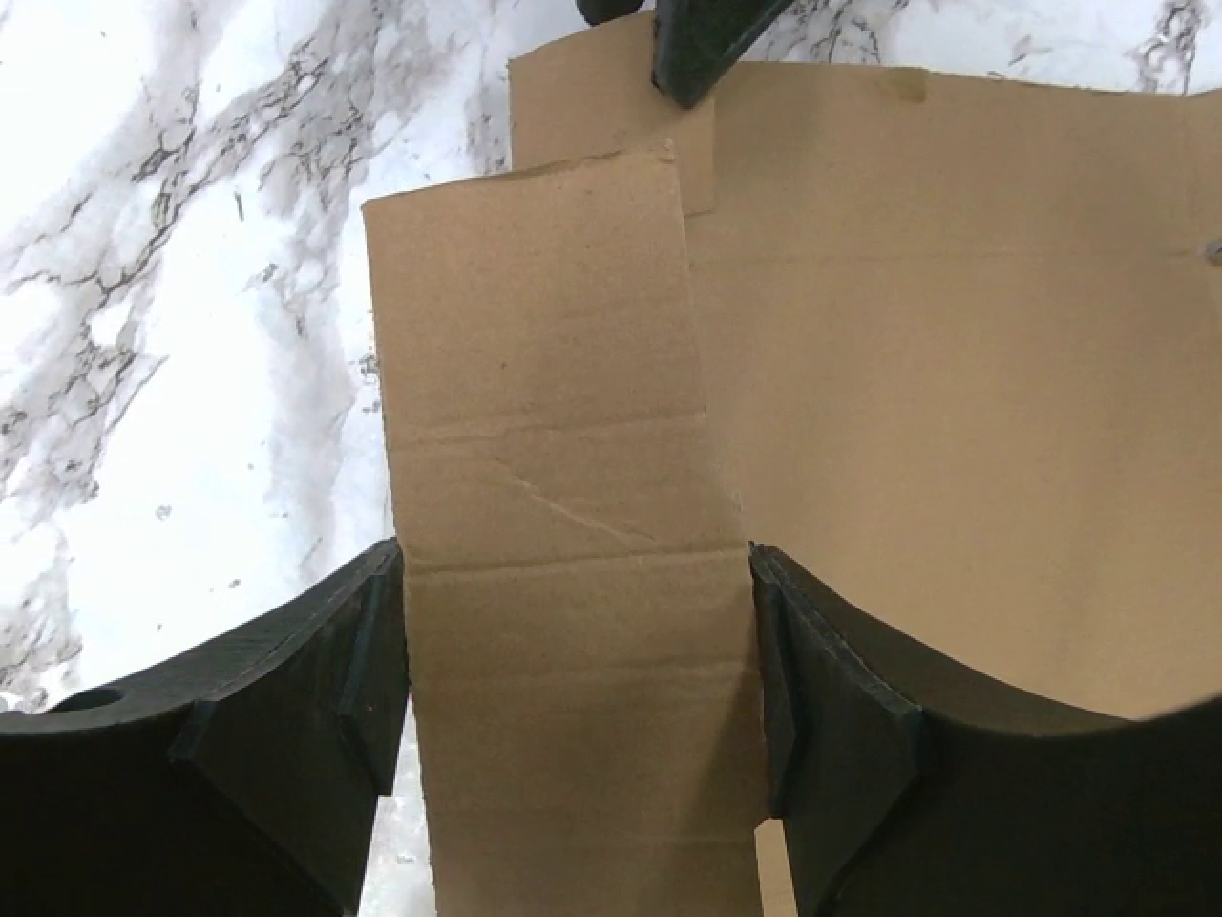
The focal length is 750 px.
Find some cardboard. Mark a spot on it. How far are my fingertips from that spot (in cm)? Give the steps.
Where the fingertips would meet: at (583, 562), depth ≈ 14.9 cm
Cardboard: at (583, 625), depth ≈ 12.8 cm
Ahead = object depth − fingertip depth = 12.8 − 14.9 = -2.1 cm
Right of the fingertips ≈ 0.1 cm
Down from the fingertips ≈ 0.8 cm
Distance = √(ahead² + right² + down²) = √((-2.1)² + 0.1² + 0.8²) = 2.2 cm
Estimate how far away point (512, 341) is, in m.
0.131
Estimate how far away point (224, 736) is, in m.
0.071
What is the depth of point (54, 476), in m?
0.219
